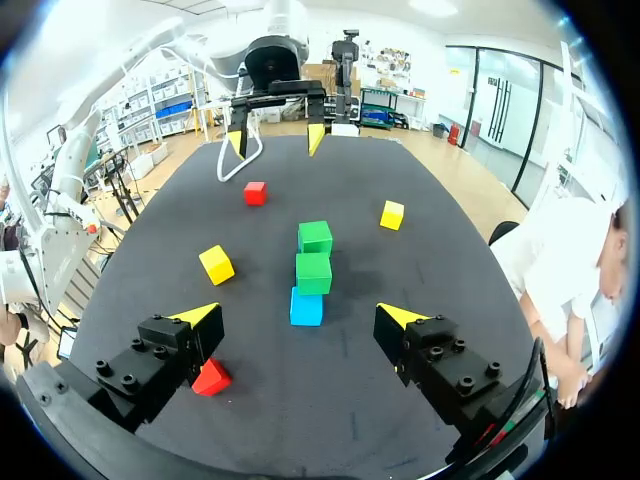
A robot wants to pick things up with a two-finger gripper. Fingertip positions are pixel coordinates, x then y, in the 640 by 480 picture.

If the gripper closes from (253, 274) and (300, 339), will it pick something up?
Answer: No

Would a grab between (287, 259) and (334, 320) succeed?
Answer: Yes

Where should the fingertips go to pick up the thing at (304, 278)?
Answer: [[281, 289], [340, 293]]

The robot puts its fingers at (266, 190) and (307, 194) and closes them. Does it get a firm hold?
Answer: No

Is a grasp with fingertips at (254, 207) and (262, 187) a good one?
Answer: Yes

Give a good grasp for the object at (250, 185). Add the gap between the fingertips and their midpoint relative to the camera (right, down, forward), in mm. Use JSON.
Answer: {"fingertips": [[242, 196], [271, 197]], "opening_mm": 53, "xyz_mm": [-86, -62, 358]}

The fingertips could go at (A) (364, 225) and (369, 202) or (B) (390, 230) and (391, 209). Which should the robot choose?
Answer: B

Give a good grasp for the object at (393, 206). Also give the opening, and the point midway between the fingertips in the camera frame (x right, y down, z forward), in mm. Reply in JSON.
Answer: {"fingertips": [[375, 214], [406, 223]], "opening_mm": 52, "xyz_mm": [134, -21, 316]}

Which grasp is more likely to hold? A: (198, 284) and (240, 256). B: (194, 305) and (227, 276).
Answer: A

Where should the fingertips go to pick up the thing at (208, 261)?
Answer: [[201, 279], [236, 259]]

